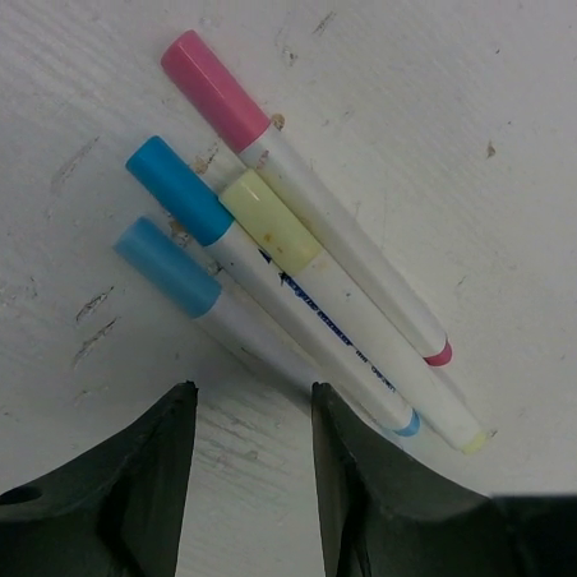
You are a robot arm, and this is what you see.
(1) Which would be closer to the fingertips, the stubby blue pen cap seen at (156, 165) or the red cap seen at (190, 63)?
Solution: The stubby blue pen cap, it's closer.
